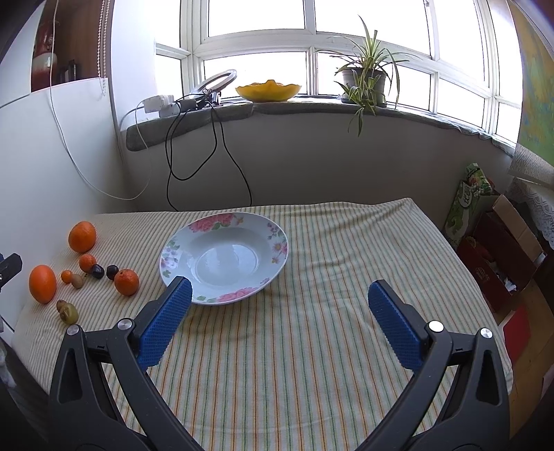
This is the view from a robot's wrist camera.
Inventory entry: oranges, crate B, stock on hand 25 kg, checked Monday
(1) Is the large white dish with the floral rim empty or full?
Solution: Empty
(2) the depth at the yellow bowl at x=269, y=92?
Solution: It's roughly 22in from the lens.
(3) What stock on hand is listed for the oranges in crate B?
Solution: 25 kg
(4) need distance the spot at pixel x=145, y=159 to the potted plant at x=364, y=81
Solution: It comes to 28in.
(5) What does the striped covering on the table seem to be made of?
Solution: Fabric
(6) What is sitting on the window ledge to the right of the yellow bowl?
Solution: A potted plant
